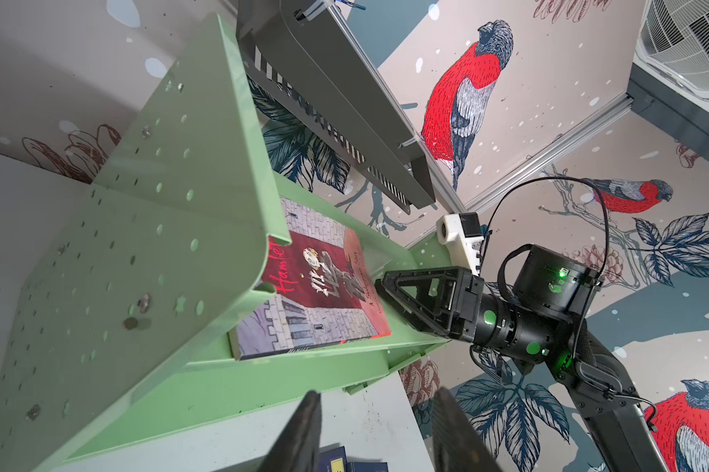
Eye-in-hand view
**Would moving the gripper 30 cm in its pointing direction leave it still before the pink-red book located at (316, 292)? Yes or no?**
no

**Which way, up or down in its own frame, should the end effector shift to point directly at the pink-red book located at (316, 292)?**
down

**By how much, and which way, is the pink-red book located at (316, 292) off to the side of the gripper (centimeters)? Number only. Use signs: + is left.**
5.0

